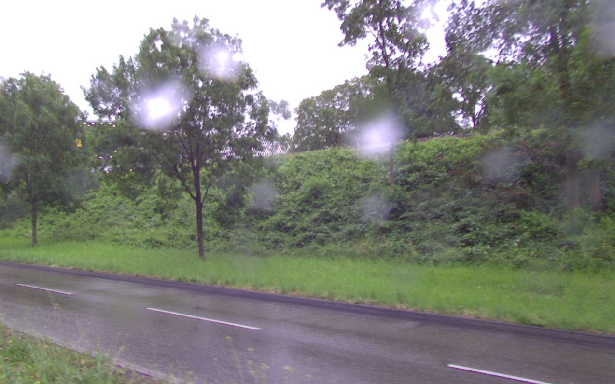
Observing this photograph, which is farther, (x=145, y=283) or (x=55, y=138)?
(x=55, y=138)

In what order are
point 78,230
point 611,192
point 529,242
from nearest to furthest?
point 529,242, point 611,192, point 78,230

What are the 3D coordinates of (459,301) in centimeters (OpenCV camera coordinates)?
(288, 206, 959)

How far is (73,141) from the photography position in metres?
27.4

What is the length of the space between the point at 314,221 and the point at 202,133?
724cm

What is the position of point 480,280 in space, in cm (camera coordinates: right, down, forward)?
(431, 219, 1269)

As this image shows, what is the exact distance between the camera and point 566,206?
17911 millimetres

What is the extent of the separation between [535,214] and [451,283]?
20.4ft

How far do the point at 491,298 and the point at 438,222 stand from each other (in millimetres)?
9471

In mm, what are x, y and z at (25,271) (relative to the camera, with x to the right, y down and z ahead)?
(-11141, 3061, 17734)

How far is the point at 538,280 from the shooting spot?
12102 millimetres

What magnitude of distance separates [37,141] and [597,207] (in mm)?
27704

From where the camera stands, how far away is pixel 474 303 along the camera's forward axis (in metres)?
9.57

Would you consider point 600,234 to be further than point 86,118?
No

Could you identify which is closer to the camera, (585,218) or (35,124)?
(585,218)

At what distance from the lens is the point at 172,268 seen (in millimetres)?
15154

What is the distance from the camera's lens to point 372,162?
26424 mm

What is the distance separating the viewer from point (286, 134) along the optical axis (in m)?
19.1

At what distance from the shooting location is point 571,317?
8516mm

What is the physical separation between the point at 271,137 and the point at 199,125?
3.38 meters

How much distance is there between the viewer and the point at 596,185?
56.0 ft

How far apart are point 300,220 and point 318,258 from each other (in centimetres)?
511

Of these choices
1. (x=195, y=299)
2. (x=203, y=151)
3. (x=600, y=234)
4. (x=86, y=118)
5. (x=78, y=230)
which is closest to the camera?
(x=195, y=299)
